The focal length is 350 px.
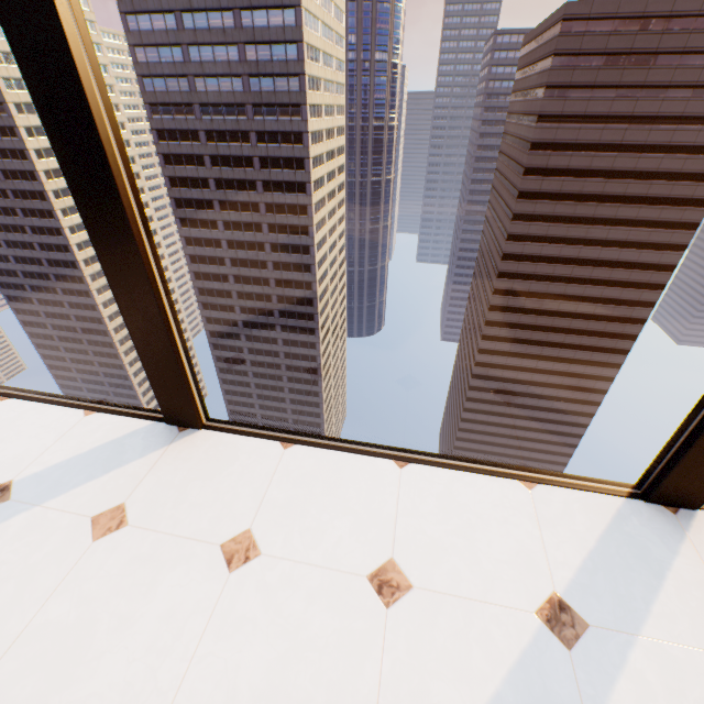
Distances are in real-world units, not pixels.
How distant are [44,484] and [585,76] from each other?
60.3 meters

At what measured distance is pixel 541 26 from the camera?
4816 centimetres

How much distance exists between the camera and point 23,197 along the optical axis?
225 ft

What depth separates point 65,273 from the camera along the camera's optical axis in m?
77.2

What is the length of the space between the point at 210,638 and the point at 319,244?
222 feet

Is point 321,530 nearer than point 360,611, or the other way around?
point 360,611

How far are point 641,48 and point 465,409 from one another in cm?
5857

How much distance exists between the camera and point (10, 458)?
2.21 m

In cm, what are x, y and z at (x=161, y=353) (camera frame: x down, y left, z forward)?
(1, 112, 207)

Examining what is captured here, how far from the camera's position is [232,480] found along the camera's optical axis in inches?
82.4

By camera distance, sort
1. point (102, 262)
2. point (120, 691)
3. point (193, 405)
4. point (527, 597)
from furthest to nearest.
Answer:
point (193, 405)
point (102, 262)
point (527, 597)
point (120, 691)

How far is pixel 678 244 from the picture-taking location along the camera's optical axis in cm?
5006

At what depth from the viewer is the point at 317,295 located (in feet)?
224

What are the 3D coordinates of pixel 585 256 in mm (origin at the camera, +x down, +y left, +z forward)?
(-14394, -35361, 53250)

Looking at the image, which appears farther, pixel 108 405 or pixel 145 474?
pixel 108 405

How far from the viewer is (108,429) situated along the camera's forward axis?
95.1 inches

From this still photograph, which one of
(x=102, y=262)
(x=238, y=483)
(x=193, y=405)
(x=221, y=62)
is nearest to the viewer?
(x=102, y=262)

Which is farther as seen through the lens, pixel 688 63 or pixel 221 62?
pixel 221 62

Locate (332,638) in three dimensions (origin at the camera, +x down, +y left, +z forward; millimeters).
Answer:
(1199, 81, 1473)

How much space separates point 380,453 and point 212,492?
102 cm

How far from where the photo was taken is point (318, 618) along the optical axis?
1529 millimetres

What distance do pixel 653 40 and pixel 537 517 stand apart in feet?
201

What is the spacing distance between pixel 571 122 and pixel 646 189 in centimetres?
1393
